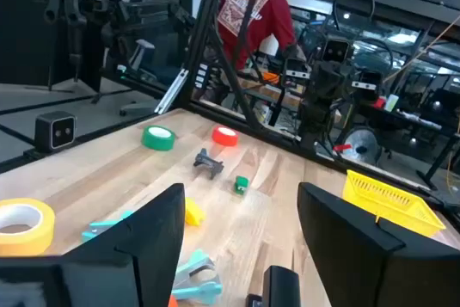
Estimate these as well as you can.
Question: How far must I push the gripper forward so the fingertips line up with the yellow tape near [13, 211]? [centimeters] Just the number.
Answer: 12.8

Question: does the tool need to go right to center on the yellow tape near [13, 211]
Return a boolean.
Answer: false

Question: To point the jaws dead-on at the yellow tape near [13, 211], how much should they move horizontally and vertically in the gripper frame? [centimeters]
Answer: left by 20.6, then down by 9.0

